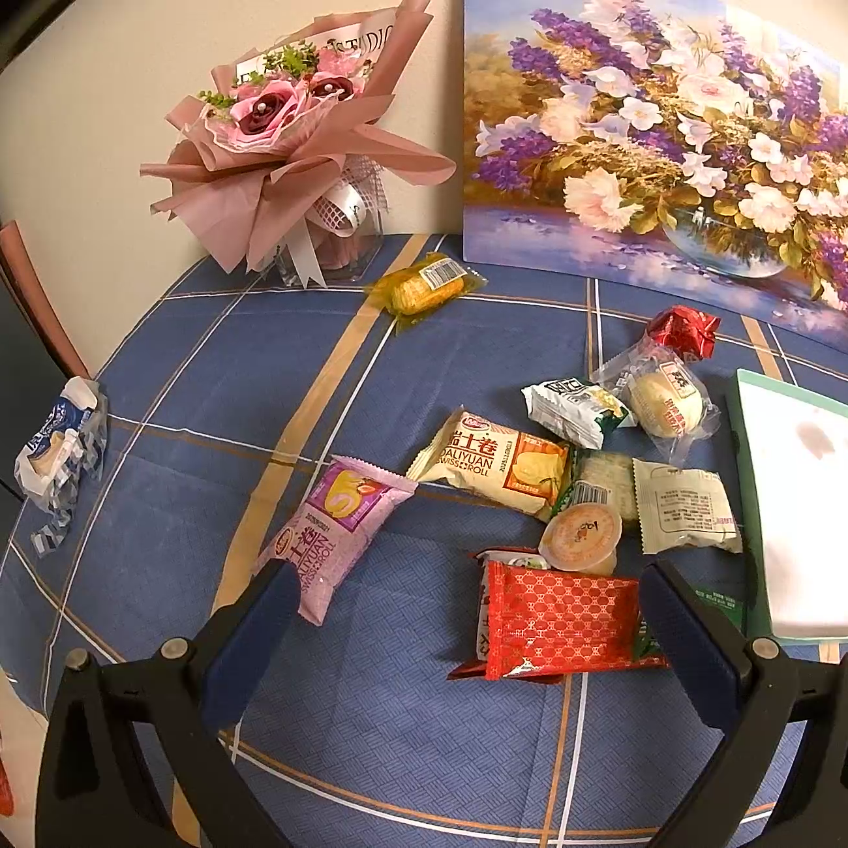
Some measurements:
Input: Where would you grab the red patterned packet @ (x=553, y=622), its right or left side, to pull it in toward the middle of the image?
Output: left
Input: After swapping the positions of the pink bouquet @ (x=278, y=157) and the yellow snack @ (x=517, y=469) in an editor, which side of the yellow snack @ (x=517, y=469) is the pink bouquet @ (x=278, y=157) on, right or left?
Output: right
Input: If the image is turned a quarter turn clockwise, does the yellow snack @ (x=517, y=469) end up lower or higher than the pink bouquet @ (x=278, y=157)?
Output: lower
